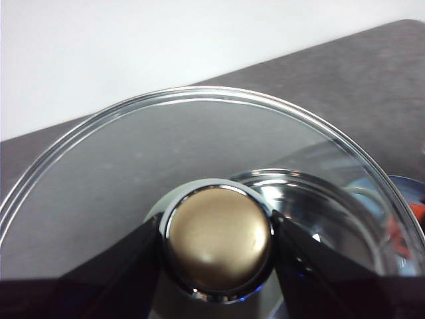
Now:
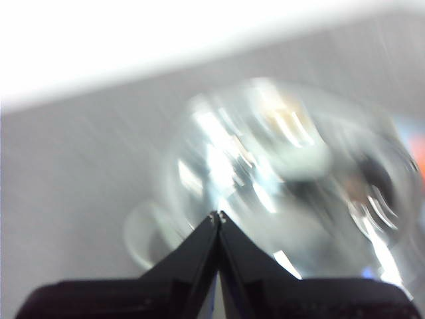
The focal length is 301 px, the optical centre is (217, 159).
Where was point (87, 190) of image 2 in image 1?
hidden
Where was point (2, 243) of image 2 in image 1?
hidden
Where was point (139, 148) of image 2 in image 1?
hidden
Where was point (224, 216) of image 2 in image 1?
on the gripper
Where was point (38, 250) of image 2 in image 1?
hidden
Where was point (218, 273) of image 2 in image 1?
on the gripper
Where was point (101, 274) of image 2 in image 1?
out of view
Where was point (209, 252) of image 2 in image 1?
on the gripper
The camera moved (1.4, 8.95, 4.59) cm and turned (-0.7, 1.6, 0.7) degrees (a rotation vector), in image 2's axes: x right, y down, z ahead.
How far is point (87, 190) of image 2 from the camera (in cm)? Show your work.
In image 1: hidden, so can't triangulate
Estimated depth ≈ 45.2 cm
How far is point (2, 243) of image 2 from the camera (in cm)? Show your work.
In image 1: hidden, so can't triangulate
Estimated depth ≈ 39.7 cm
